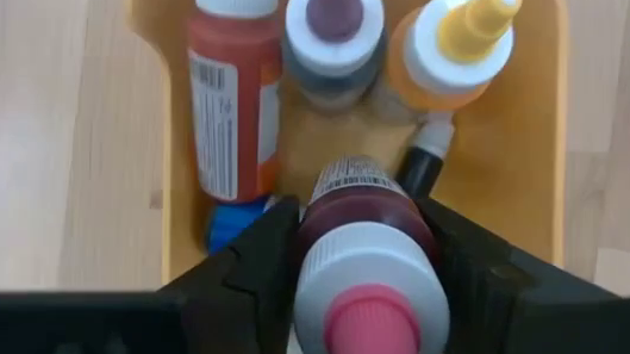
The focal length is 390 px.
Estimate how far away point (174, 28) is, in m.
0.144
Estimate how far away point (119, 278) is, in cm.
20.9
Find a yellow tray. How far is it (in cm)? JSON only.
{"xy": [499, 184], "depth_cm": 15.8}
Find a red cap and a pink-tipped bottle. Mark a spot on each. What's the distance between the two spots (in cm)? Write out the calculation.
Red cap: at (373, 327), depth ≈ 6.0 cm
Pink-tipped bottle: at (369, 297), depth ≈ 6.5 cm
Difference in the image plane ≈ 0.3 cm
Depth difference = 6.5 - 6.0 = 0.5 cm
Distance = √(difference in the image plane² + depth difference²) = √(0.3² + 0.5²) = 0.6 cm
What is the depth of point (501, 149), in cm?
15.5
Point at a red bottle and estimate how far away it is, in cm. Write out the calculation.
Pixel: (235, 26)
Edges: (191, 72), (280, 72)
Size in the image = 280 - 191 = 89 px
Actual size ≈ 3.2 cm
Depth = focal length · actual size / size in the image = 390 · 3.2 / 89 = 14.0 cm
